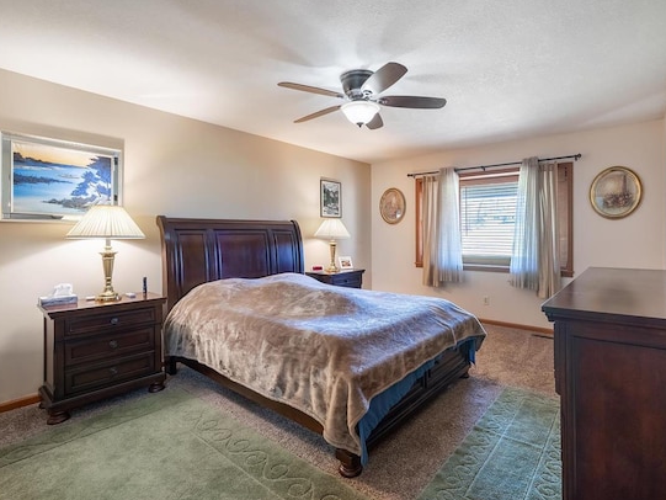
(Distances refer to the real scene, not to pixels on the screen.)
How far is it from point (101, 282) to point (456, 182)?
4397mm

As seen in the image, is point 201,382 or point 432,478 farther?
point 201,382

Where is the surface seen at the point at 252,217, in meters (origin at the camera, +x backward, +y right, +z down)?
(-4.34, -0.96, -0.40)

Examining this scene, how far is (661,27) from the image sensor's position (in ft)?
6.39

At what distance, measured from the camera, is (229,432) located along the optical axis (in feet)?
7.67

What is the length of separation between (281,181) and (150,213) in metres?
1.66

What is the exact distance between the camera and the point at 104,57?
2534 millimetres

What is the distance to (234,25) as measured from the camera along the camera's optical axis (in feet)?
6.86

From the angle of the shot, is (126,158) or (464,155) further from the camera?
(464,155)

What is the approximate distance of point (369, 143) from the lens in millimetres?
4679

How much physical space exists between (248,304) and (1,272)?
1798 mm

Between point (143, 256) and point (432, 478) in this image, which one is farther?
point (143, 256)

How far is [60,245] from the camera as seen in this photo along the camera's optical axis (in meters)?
3.02

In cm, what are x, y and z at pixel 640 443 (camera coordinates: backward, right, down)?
(-94, 89, 56)

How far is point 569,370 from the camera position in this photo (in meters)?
1.04

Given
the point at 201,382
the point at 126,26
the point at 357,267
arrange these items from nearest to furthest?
the point at 126,26
the point at 201,382
the point at 357,267

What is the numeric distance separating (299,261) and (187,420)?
231 cm

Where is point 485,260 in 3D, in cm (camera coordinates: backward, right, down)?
(-485, 221, 15)

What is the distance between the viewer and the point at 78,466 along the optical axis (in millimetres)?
2073

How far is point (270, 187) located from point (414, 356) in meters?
3.05

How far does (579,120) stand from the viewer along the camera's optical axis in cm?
358

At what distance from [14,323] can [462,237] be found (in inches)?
195

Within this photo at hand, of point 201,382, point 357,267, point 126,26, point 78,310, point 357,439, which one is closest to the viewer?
point 357,439
